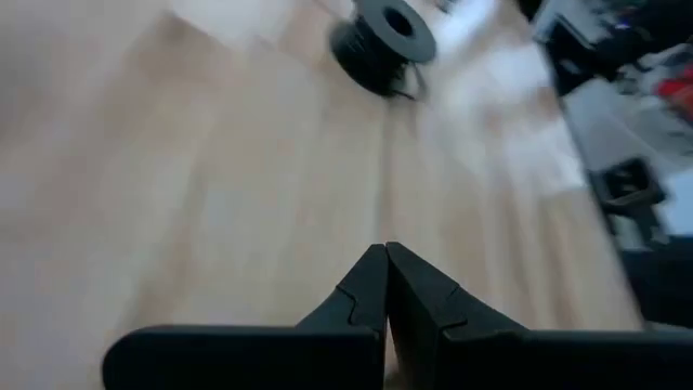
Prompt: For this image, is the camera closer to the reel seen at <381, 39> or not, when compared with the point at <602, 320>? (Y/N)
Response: Y

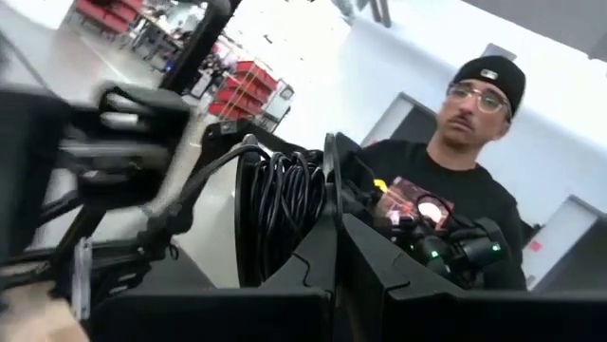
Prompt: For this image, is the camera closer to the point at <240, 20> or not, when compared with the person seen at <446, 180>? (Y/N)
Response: N

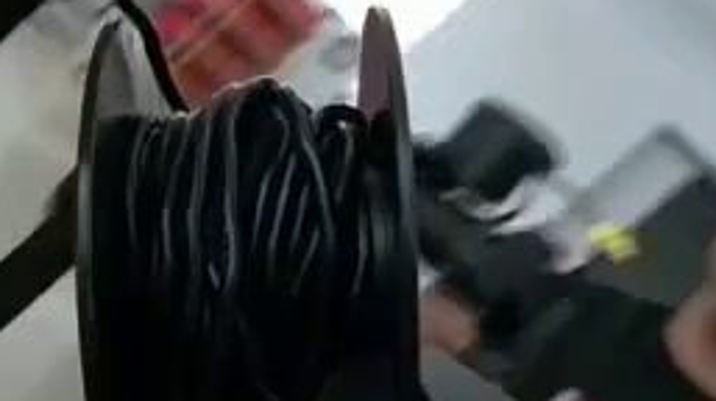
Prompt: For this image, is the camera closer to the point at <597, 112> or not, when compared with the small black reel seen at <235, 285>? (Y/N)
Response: N

